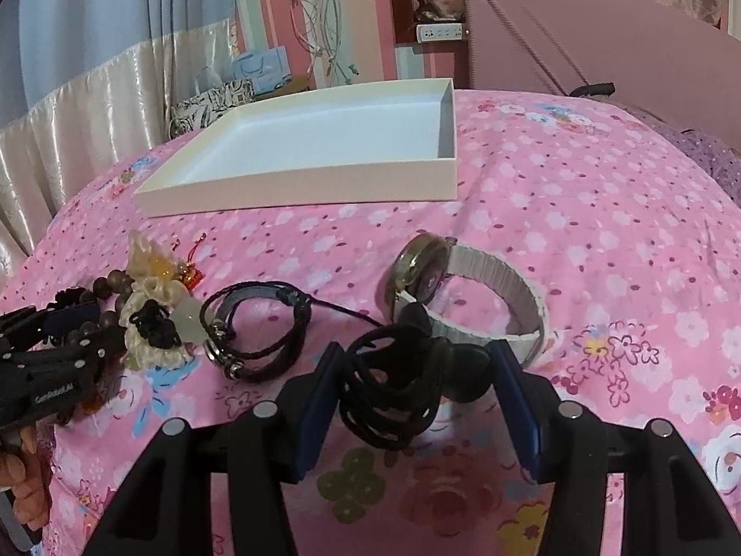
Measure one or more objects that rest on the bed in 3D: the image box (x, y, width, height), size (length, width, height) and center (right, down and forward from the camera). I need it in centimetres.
black cord bracelet: [199, 281, 182, 101], [10.7, 6.1, 1.7], [-5.9, 2.5, 16.4] cm

